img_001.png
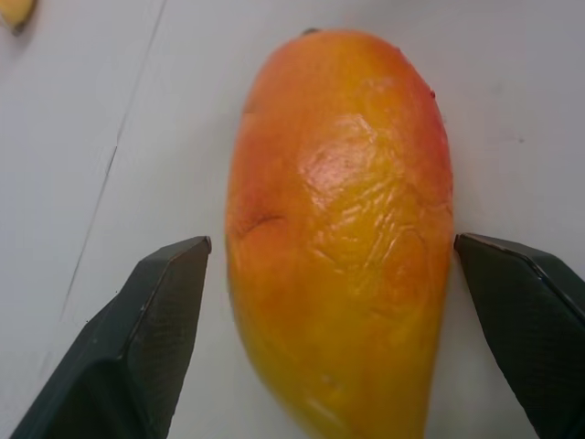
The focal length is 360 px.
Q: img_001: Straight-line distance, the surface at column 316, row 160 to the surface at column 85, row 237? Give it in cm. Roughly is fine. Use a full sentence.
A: The actual distance between the surface at column 316, row 160 and the surface at column 85, row 237 is close to 19 centimetres.
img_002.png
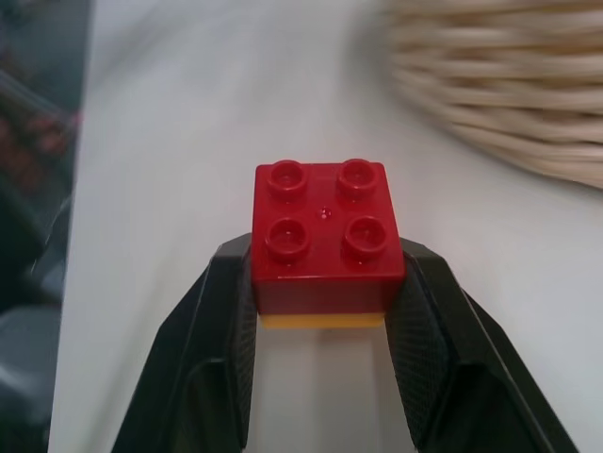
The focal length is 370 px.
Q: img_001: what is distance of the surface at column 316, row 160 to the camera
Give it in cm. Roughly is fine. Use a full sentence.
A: The camera's distance to the surface at column 316, row 160 comes out to 7 centimetres.
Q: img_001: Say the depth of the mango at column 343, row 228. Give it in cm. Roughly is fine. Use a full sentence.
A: Measured from the camera, the mango at column 343, row 228 is 7 centimetres away.
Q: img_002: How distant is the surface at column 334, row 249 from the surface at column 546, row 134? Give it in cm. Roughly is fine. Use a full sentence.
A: The distance separating the surface at column 546, row 134 and the surface at column 334, row 249 is roughly 8 centimetres.
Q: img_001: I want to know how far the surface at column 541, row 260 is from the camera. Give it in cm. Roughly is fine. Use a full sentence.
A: The camera sees the surface at column 541, row 260 at a depth of 7 centimetres.
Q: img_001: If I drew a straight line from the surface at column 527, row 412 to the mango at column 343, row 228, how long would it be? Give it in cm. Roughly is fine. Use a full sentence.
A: Taking depth into account, the surface at column 527, row 412 and the mango at column 343, row 228 are 5 centimetres apart.
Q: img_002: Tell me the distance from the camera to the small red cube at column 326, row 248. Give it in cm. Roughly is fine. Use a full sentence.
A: The estimated depth of the small red cube at column 326, row 248 from the camera is 8 centimetres.
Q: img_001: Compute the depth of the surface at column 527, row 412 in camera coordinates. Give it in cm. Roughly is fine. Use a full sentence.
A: Relative to the camera, the surface at column 527, row 412 sits at a depth of 7 centimetres.
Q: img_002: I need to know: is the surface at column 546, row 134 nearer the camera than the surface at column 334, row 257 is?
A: No
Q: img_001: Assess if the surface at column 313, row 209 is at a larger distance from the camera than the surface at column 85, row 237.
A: No
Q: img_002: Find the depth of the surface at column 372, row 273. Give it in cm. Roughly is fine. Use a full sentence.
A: The surface at column 372, row 273 sits 7 centimetres from the camera.
